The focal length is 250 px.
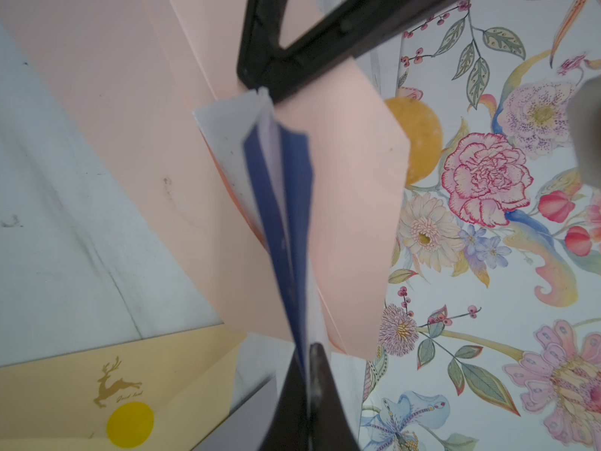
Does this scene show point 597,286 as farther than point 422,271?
No

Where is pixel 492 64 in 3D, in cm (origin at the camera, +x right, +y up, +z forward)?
(34.5, 26.8, 43.0)

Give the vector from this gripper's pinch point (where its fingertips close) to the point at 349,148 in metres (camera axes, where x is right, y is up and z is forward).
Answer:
(0.013, 0.072, -0.013)

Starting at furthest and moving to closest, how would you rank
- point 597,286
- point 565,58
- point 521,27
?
point 521,27 > point 565,58 > point 597,286

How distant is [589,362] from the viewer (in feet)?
1.10

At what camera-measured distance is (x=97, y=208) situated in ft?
0.56

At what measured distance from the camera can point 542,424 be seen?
1.170 feet

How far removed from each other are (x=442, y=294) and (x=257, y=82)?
488 mm

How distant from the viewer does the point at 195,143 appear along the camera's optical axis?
101 mm

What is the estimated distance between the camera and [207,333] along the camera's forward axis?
24.0cm

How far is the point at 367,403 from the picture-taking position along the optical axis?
53.2 centimetres

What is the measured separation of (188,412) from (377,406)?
16.73 inches

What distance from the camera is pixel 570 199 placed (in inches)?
13.83

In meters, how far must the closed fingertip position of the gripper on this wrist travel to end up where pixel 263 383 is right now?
0.24

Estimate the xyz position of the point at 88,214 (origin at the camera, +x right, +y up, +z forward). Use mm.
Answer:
(-139, 7, 169)

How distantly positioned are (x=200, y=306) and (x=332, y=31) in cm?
22.6

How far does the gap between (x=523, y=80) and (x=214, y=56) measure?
0.54 m

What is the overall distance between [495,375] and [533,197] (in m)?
0.27

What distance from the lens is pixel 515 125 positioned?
400mm

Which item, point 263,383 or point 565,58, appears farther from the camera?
point 565,58

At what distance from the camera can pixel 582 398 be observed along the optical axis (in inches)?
13.14

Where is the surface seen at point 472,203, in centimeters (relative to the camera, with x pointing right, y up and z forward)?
(30.3, 3.6, 43.1)

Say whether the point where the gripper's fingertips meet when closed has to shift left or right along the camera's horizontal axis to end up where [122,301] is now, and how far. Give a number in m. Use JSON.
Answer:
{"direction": "left", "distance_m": 0.132}

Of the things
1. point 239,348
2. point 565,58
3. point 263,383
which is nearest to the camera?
point 239,348

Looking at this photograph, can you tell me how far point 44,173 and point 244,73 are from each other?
0.15 meters

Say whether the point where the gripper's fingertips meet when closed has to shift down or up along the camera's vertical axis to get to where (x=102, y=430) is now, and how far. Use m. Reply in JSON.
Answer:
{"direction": "down", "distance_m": 0.088}

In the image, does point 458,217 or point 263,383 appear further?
point 458,217
